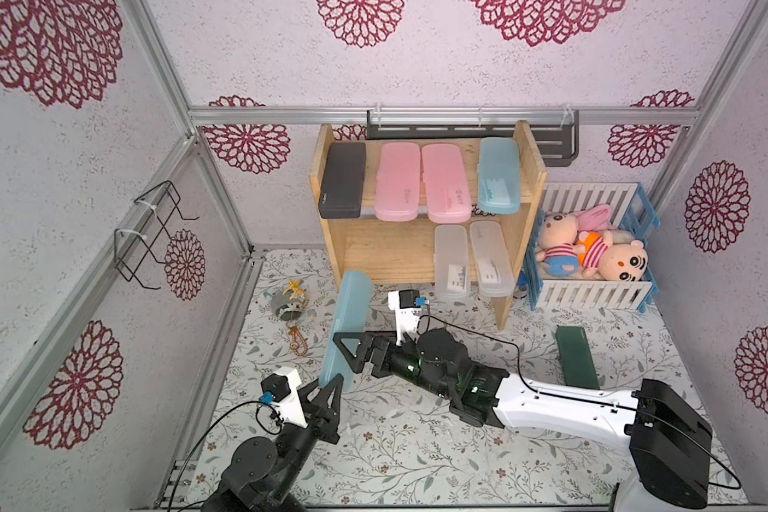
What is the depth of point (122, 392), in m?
0.769
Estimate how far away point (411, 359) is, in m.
0.641
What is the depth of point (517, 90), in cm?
92.8
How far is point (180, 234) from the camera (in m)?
0.954
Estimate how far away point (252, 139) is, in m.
1.010
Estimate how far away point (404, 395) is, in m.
0.938
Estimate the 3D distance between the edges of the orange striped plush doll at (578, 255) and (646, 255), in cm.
16.0
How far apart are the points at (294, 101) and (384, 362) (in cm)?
66.6
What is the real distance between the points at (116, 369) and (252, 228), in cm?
58.6
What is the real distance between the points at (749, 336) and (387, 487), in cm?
80.7
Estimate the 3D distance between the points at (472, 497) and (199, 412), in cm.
63.3
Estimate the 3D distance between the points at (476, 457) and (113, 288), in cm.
75.3
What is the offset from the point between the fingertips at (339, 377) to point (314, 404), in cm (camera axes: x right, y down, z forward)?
-2.5, 2.6, -7.0
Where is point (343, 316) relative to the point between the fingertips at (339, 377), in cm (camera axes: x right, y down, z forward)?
0.6, -10.5, -0.3
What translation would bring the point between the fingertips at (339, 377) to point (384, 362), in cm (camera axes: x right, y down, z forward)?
8.3, -3.8, -6.0
